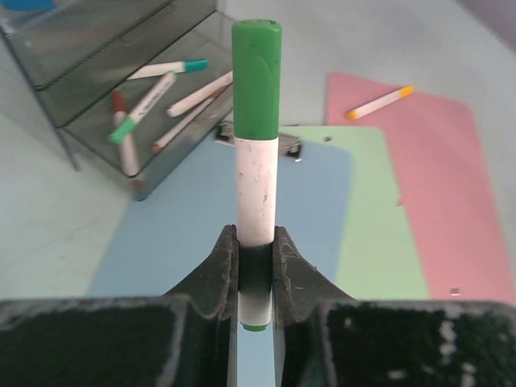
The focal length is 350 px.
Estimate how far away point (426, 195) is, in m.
0.415
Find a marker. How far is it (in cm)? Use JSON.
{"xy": [257, 34], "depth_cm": 8.7}
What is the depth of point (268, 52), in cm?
9.0
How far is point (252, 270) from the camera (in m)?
0.096
